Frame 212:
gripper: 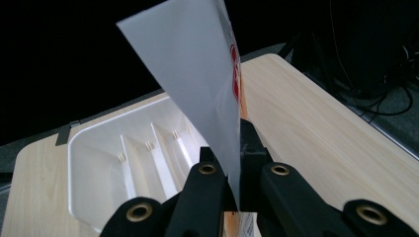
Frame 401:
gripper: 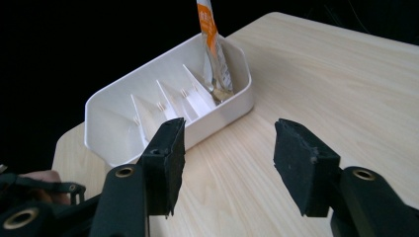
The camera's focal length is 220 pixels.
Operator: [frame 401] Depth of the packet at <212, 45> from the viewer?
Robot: Approx. 0.273 meters
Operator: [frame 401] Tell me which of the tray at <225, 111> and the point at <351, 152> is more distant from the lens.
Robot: The tray at <225, 111>
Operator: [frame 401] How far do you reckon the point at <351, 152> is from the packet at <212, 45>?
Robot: Approx. 0.203 meters
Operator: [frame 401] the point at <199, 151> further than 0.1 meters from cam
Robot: Yes
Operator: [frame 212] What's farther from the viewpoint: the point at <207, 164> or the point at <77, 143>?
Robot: The point at <77, 143>
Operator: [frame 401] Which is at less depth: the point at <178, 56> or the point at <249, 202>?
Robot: The point at <249, 202>
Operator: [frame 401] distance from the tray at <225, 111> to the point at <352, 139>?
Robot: Approx. 0.154 meters
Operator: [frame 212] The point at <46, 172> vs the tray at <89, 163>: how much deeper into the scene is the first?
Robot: Approx. 0.064 meters
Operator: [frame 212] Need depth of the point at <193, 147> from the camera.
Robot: Approx. 0.378 meters
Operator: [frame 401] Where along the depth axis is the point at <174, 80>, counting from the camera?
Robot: Approx. 0.386 meters
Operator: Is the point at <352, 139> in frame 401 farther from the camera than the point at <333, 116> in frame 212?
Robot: No
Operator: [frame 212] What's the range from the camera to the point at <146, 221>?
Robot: Approx. 0.054 meters
